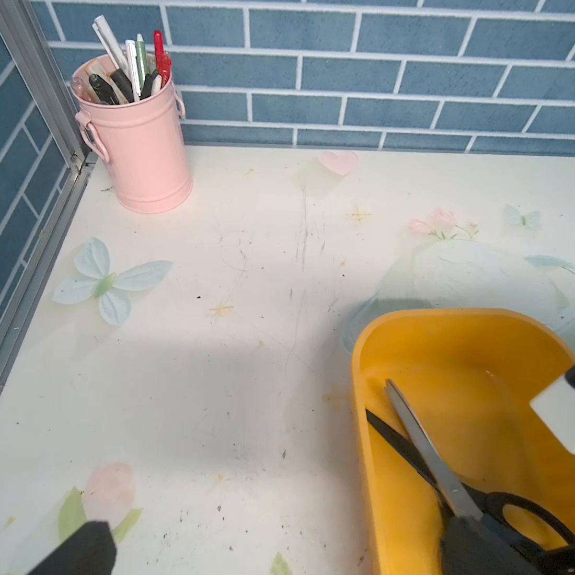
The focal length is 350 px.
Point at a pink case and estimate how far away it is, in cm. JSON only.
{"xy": [133, 135], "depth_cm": 34.7}
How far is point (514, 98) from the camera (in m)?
0.448
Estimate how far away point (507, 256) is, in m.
0.391
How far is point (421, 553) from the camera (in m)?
0.247
